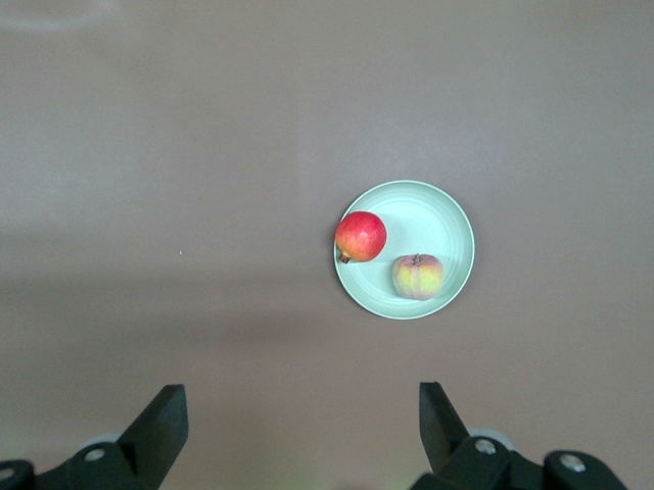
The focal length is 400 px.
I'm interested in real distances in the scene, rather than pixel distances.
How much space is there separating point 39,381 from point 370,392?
0.60 m

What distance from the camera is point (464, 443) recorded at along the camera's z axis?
109mm

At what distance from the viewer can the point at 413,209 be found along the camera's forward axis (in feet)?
2.12

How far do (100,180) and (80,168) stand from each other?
4.0 cm

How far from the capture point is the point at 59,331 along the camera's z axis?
0.70 meters

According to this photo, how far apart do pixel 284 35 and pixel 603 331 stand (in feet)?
2.36

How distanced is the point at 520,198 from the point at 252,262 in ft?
1.49

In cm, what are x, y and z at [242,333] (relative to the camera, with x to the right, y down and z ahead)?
(-15.0, 15.0, 68.5)

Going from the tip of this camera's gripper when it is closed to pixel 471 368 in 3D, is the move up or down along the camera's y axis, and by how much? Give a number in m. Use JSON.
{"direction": "down", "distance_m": 0.148}

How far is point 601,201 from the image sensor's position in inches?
25.05

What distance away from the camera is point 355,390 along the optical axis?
2.253 ft

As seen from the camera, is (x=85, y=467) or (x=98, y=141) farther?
(x=98, y=141)

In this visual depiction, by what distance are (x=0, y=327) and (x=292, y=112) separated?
2.108 ft

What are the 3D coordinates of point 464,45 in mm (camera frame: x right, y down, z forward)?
(214, -319, 622)

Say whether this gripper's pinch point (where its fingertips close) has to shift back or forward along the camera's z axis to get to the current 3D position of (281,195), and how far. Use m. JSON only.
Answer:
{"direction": "forward", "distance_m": 0.495}

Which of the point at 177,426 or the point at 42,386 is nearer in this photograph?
the point at 177,426

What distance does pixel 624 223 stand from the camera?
2.093 ft

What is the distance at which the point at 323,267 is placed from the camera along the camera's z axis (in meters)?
0.67

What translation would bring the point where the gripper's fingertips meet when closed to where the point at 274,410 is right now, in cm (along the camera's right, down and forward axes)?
(-8.6, 23.1, 53.3)

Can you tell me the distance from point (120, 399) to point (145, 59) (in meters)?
0.59

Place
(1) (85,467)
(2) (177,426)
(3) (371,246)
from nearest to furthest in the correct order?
(1) (85,467), (2) (177,426), (3) (371,246)

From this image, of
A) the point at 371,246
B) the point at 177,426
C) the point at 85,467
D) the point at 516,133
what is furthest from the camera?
the point at 516,133

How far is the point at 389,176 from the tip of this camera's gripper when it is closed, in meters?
0.53

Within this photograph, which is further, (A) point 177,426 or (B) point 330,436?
(B) point 330,436

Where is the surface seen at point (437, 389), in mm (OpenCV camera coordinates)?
(38, 51, 140)

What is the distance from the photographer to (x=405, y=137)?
640 mm

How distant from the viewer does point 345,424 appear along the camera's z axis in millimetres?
694
